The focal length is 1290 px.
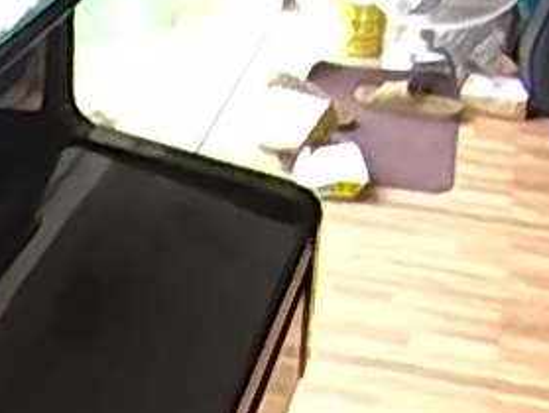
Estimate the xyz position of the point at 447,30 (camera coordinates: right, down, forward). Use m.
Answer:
(0.380, -0.388, 2.871)

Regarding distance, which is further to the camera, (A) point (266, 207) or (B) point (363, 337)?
(B) point (363, 337)

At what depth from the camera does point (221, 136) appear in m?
2.894

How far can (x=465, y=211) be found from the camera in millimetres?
2445

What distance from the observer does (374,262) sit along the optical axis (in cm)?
231.2

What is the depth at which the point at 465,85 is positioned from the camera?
2.830 m

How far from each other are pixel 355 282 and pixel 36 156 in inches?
54.95

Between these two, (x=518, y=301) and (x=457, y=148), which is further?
(x=457, y=148)

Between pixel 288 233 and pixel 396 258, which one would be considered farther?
pixel 396 258

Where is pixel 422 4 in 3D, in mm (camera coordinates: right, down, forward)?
(320, -439, 2834)

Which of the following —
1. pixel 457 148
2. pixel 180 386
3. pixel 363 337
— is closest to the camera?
pixel 180 386

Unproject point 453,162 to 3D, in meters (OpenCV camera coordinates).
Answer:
(0.358, -0.089, 2.617)

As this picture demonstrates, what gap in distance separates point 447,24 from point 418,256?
731 millimetres

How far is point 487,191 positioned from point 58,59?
1723mm

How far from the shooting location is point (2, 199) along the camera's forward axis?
970 millimetres

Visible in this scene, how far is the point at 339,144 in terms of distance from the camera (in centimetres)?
251.4

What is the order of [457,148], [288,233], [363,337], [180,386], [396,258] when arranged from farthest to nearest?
[457,148] > [396,258] > [363,337] > [180,386] > [288,233]

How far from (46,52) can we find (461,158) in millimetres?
1856

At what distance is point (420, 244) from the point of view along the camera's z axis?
7.715ft

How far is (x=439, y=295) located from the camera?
221.5 cm

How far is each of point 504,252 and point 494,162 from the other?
12.15 inches

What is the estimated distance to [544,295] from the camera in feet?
7.105

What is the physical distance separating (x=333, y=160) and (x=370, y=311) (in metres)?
0.438
